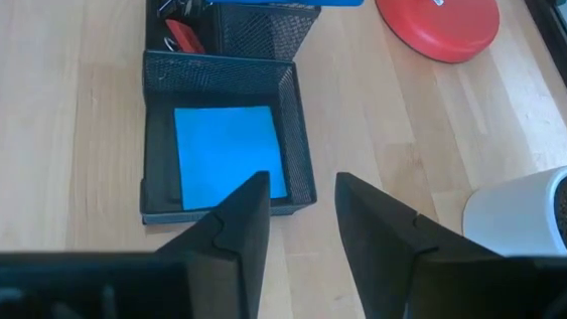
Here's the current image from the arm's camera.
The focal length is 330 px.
Is the potted plant seen at (x=528, y=219) leftwards compared to the claw?
no
Is the red eraser seen at (x=184, y=34) within a radius of 20 inches around the gripper fingertips?
yes
how far forward must the claw go to be level with the potted plant seen at (x=528, y=219)
Projected onto the approach axis, the distance from the fingertips to the potted plant seen at (x=528, y=219) comes to 4.1 inches.
The potted plant seen at (x=528, y=219): how far above or below the gripper axis, as the wrist camera sees it?
To bring the jaws onto the potted plant seen at (x=528, y=219) vertically in the wrist view, the gripper should travel 3.2 inches down.
